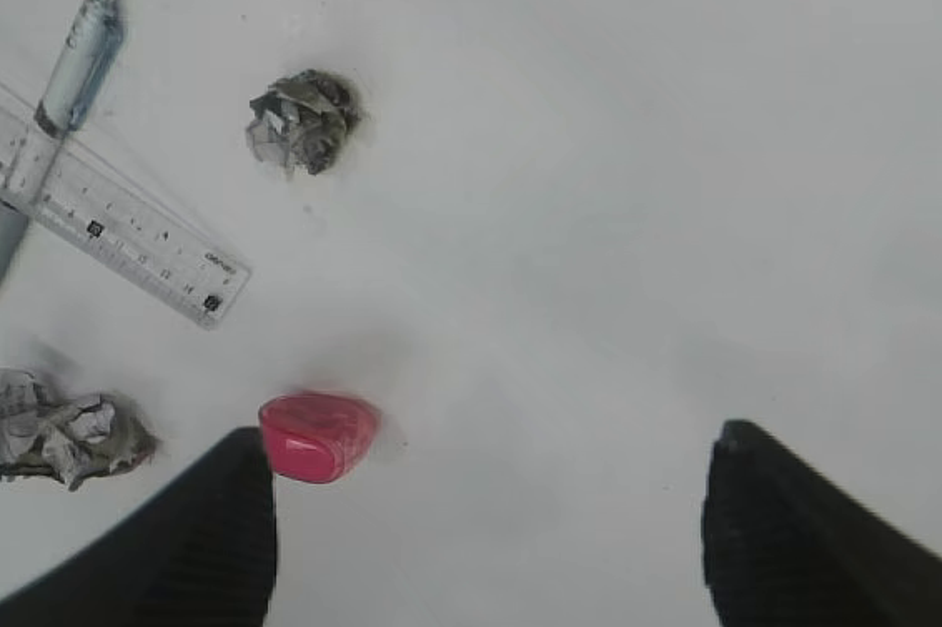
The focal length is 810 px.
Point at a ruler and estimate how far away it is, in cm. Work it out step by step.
Position in the image: (87, 207)
Edges: (55, 232), (101, 171)
Span in pixels = √((101 − 55)² + (232 − 171)²) = 76 px
Real span ≈ 3.0 cm
Depth = focal length × real span / span in pixels = 810 × 3.0 / 76 = 32.0 cm
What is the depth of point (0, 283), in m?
0.33
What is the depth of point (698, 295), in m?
0.29
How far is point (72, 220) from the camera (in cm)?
31.1
